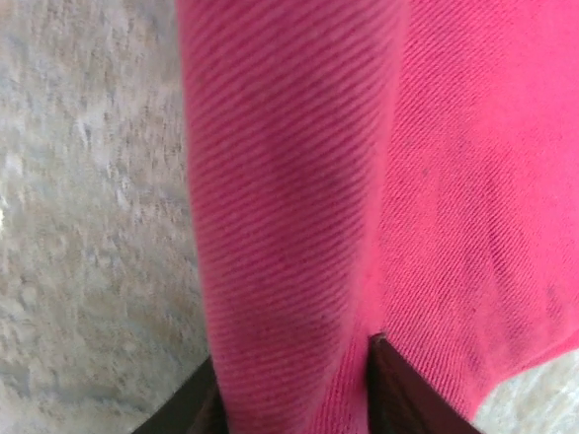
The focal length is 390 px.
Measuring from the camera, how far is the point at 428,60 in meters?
0.105

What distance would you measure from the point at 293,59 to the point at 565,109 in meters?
0.112

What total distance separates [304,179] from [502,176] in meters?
0.080

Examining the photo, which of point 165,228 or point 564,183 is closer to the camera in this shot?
point 165,228

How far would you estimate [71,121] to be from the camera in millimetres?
78

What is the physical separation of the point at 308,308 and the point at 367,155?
3.3cm

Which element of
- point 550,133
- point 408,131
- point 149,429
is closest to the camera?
point 149,429

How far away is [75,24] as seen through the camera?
0.076 metres

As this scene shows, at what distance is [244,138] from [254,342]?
4.0 centimetres

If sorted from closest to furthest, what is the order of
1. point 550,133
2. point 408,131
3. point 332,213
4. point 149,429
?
1. point 149,429
2. point 332,213
3. point 408,131
4. point 550,133

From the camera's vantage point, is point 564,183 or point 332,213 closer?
point 332,213

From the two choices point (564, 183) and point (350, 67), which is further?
point (564, 183)

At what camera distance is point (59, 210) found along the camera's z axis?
7.9 centimetres

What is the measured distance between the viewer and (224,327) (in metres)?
0.079

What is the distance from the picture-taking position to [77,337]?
0.084 m

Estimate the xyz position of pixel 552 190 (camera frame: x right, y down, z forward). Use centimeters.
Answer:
(9.1, -0.9, 13.2)

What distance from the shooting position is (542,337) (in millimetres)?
136

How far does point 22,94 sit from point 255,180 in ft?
0.155

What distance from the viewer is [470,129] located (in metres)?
0.113

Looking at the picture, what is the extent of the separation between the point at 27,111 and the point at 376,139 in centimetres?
6.9

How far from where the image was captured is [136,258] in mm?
87

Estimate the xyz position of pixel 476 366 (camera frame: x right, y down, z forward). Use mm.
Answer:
(62, 49, 126)

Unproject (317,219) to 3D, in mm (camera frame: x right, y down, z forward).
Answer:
(6, 0, 77)
